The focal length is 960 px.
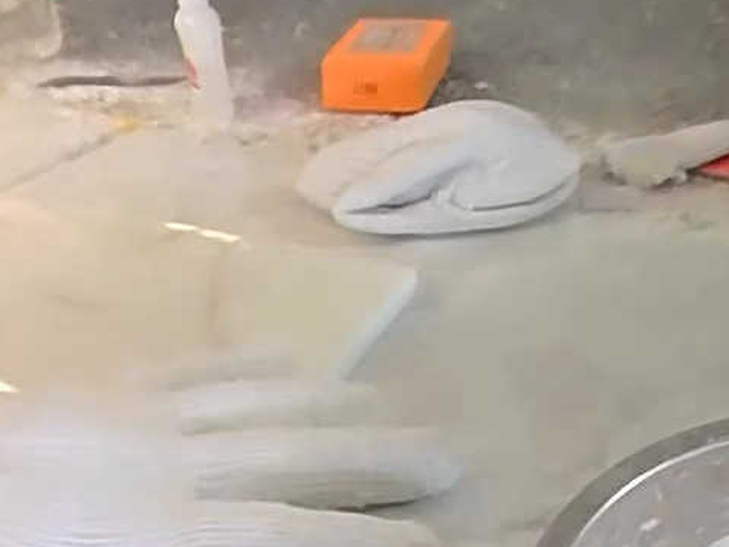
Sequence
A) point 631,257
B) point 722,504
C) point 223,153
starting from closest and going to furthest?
point 722,504, point 631,257, point 223,153

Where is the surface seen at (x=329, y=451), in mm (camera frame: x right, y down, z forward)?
(-10, 48, 260)

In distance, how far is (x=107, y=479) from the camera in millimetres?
234

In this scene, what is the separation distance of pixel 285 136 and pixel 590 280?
0.221 meters

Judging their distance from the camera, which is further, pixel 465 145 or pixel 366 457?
pixel 465 145

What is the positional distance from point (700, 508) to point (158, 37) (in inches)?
24.77

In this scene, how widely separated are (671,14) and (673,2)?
0.029 meters

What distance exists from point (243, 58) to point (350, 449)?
44.4 cm

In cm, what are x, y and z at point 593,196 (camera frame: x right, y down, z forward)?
(10.5, -3.5, 44.0)

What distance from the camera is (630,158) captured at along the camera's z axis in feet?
1.481

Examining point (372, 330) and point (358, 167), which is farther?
point (358, 167)

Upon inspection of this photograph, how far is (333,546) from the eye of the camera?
233 millimetres

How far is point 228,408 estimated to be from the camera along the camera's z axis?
0.267m

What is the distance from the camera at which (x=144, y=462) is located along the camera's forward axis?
242 mm

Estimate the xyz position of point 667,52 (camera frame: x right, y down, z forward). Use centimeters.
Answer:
(18.9, -13.8, 60.4)

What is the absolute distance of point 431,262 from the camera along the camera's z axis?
0.380m

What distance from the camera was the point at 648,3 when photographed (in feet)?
2.268

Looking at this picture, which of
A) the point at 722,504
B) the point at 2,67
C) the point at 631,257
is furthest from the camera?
the point at 2,67

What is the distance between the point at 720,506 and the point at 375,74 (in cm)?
36.7

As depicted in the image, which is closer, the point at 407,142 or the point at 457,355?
the point at 457,355

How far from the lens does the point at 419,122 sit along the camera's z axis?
409 millimetres

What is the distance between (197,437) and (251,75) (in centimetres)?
40.7

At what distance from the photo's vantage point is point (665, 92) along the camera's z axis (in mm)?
552
